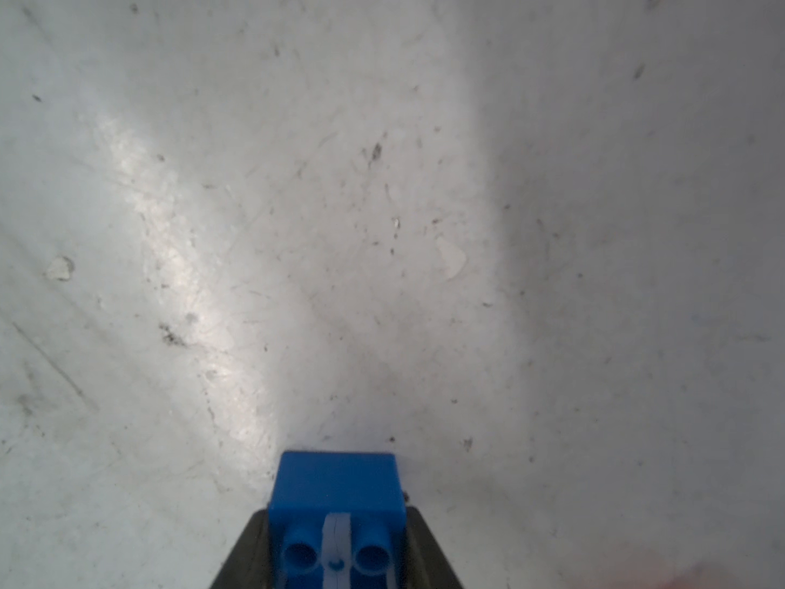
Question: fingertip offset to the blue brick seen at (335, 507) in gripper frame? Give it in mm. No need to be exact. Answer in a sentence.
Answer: Measured from the fingertips in the gripper frame, the blue brick lies 1 millimeter left, 15 millimeters up and 5 millimeters back.

